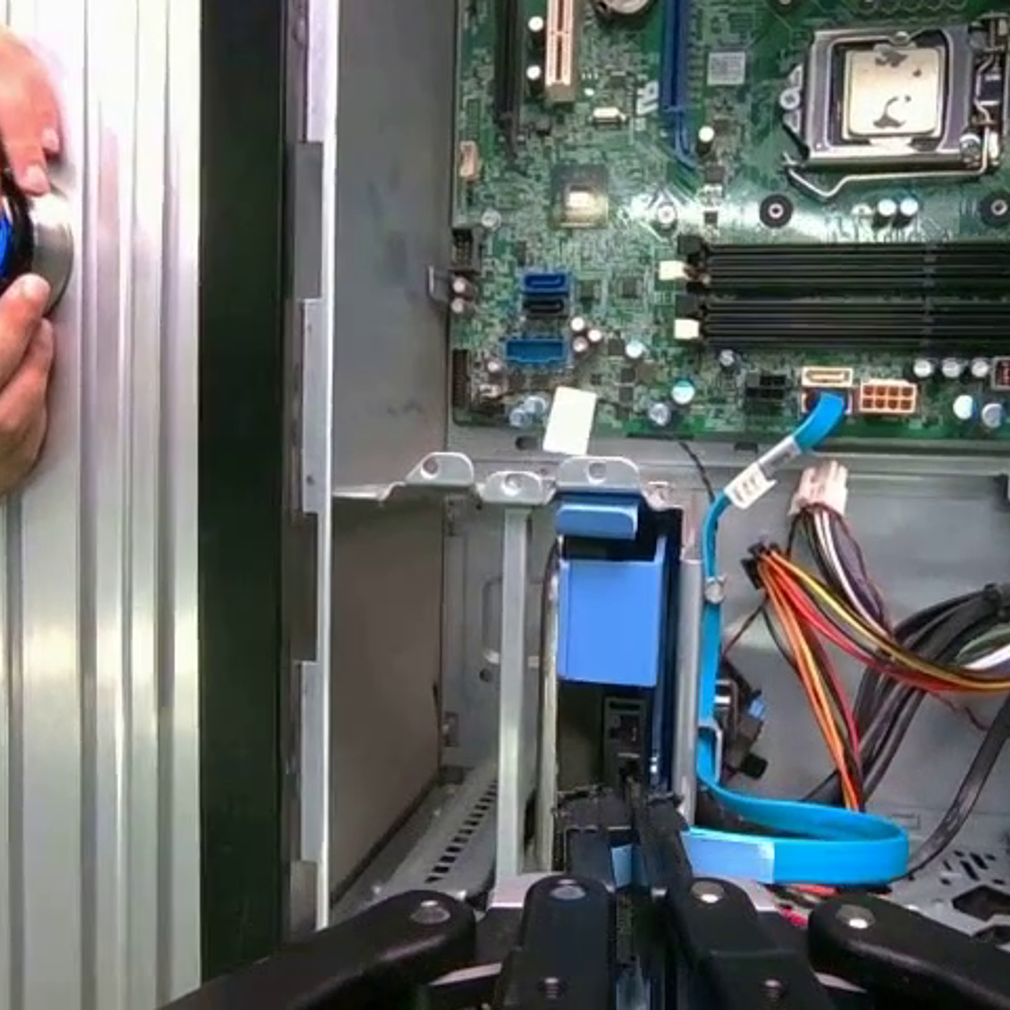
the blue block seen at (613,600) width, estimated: 0.02 m
